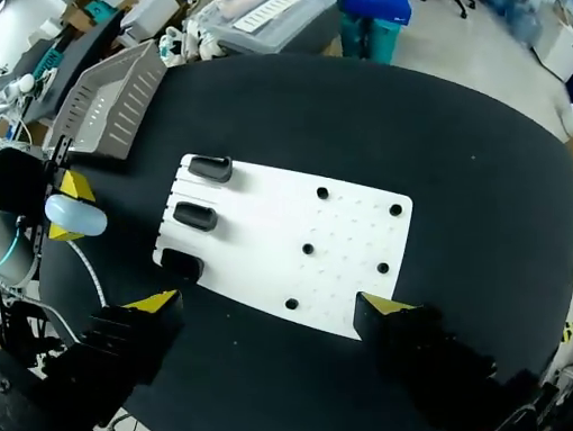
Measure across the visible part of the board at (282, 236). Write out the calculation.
Real size ≈ 16.0 cm
Endpoints: (262, 311), (300, 172)
Size in pixels = √((300 - 262)² + (311 - 172)²) = 144 px
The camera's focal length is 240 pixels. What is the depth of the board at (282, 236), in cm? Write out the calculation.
Distance = focal length · real size / size in pixels = 240 · 16.0 / 144 = 26.7 cm
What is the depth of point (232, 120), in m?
0.315
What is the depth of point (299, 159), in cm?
27.4
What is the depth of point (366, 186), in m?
0.246
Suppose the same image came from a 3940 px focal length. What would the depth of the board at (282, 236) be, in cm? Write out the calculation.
Distance = focal length · real size / size in pixels = 3940 · 16.0 / 144 = 437.8 cm
